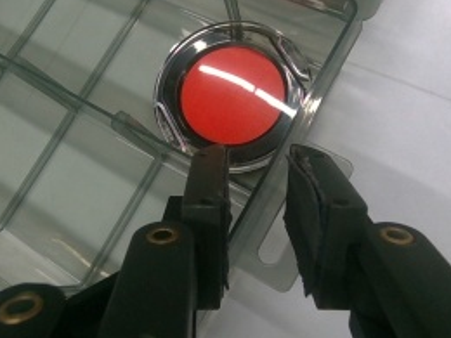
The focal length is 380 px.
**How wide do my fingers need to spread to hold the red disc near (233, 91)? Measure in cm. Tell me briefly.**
From the image, the width of the red disc near (233, 91) is estimated at 3.9 centimetres.

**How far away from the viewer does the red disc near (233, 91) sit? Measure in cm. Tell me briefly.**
The red disc near (233, 91) sits 14.2 centimetres from the camera.

